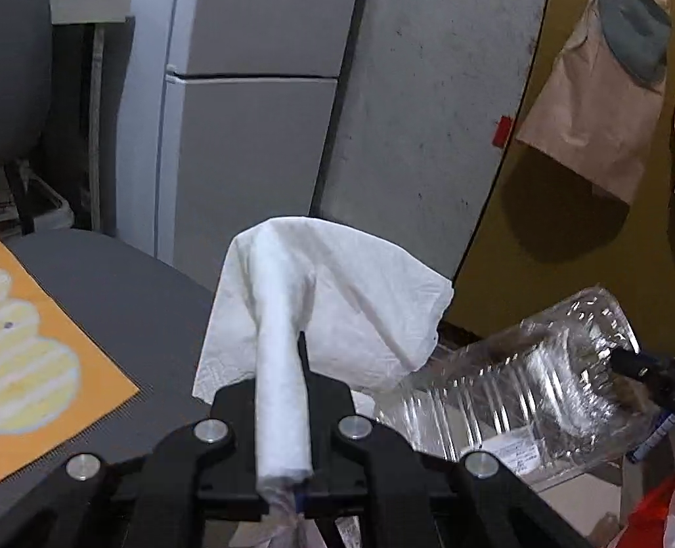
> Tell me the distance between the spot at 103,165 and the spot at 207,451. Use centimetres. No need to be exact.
76
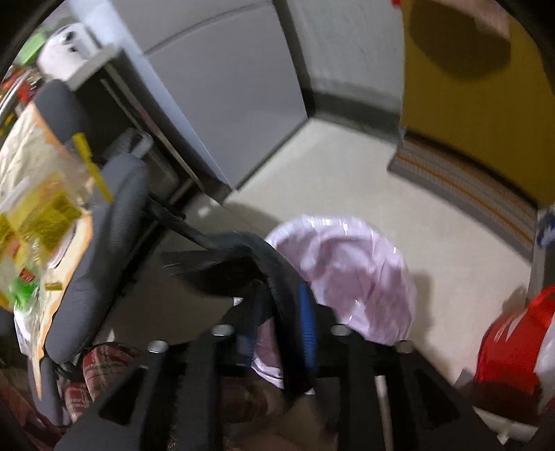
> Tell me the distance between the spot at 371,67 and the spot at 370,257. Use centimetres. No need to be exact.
72
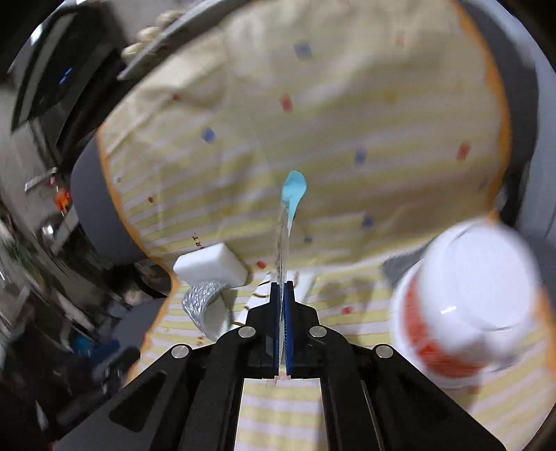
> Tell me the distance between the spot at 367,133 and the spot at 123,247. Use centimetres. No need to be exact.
45
